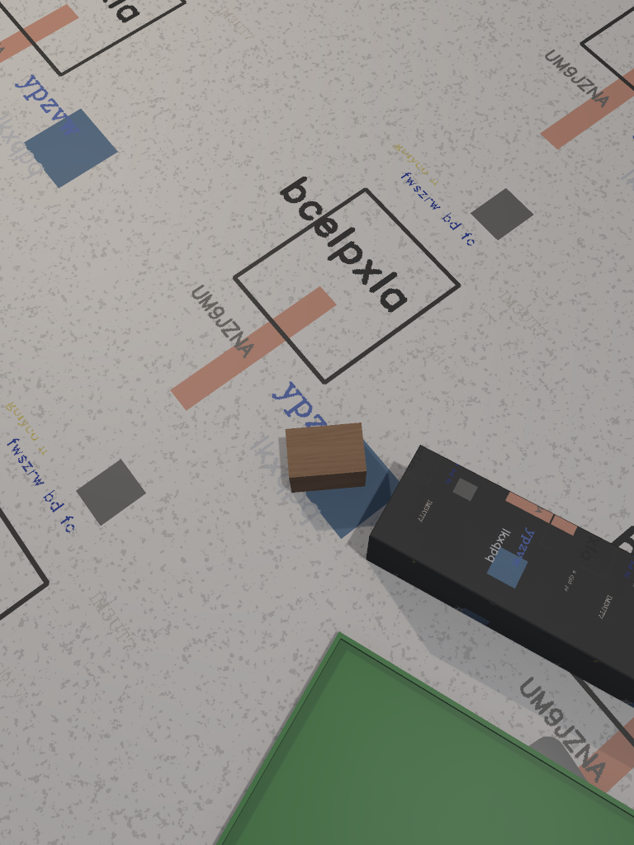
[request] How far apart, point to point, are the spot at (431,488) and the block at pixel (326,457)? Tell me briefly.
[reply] Straight line: 7.8 cm.
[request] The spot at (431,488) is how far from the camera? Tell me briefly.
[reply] Looks like 50.9 cm.
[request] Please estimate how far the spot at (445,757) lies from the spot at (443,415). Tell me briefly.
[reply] Straight line: 22.3 cm.
